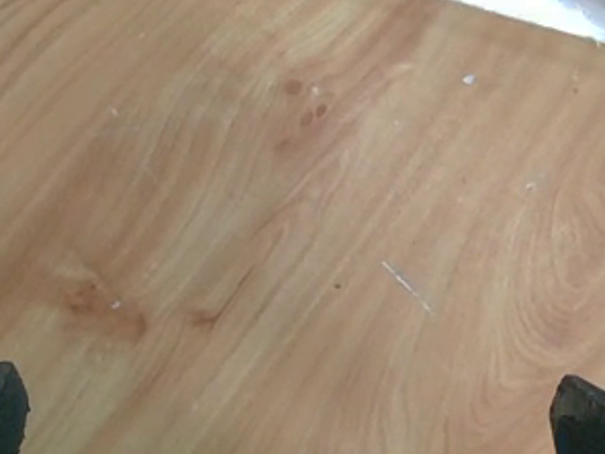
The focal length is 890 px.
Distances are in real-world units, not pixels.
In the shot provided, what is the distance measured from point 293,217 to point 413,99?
2.19 inches

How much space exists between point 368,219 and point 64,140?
0.098m

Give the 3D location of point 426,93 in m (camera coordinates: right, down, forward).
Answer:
(0.040, -0.043, 0.291)

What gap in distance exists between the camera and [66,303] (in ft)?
0.873

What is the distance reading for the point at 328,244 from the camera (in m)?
0.281

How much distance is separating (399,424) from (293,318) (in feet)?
0.158

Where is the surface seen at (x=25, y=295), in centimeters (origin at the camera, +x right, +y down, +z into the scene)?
(-8.4, 2.1, 26.4)

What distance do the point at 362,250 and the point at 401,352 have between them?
0.035m

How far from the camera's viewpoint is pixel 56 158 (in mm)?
270

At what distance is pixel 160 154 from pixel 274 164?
0.118ft

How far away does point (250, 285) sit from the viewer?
27.6cm

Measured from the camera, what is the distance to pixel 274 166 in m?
0.281

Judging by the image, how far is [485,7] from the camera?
297 mm

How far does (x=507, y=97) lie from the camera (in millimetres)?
295

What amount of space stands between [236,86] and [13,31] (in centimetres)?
7.0

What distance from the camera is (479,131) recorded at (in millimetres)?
292

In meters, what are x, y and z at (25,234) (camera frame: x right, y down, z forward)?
(-0.084, 0.002, 0.266)

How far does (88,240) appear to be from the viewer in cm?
26.9
